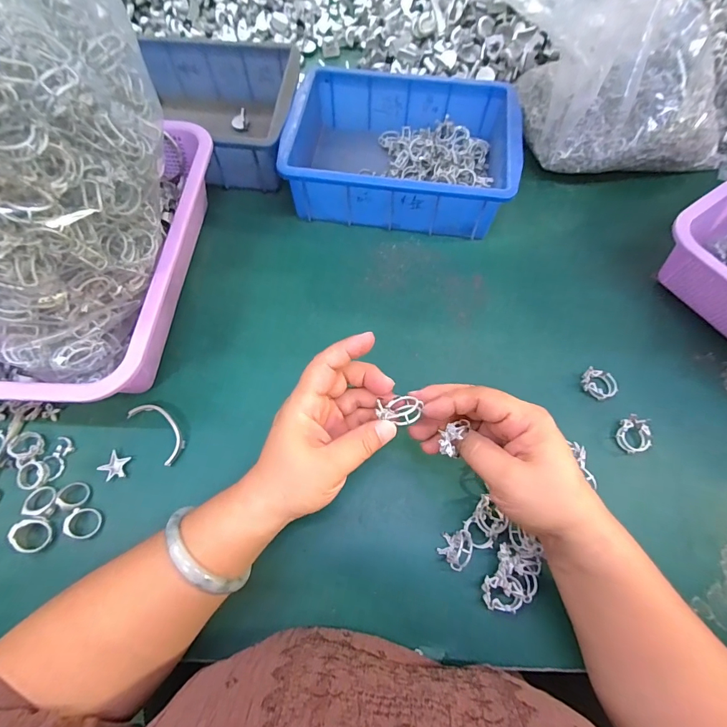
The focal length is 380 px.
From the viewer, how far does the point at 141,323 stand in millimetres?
292

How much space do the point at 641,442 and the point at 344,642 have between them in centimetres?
29.3

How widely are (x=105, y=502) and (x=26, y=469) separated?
7.4 cm

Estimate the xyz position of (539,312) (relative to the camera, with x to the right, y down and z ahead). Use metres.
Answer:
(0.182, -0.053, 0.388)

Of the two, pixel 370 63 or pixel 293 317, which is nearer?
pixel 293 317

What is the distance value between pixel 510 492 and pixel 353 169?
16.18 inches

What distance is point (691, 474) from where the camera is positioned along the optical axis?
0.326 metres

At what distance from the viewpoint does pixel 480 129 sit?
0.464 metres

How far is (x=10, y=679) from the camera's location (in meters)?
0.205

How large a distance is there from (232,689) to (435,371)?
27.3cm

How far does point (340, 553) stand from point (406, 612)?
6.5 centimetres

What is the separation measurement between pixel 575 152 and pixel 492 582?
17.93 inches

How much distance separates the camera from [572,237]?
427 mm

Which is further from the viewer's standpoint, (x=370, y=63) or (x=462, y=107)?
(x=370, y=63)

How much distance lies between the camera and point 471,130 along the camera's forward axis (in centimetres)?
46.7

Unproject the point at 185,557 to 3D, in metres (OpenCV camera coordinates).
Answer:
(-0.111, 0.121, 0.235)

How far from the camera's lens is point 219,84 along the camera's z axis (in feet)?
1.617

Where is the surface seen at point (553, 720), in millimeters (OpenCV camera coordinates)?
(101, 190, 200)

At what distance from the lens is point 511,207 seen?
1.457ft

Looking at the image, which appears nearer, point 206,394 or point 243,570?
point 243,570

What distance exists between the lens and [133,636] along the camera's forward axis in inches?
9.03

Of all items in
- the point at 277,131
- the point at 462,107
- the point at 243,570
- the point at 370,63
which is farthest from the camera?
the point at 370,63

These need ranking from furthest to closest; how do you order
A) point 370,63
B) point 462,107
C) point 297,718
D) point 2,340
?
point 370,63 → point 462,107 → point 2,340 → point 297,718
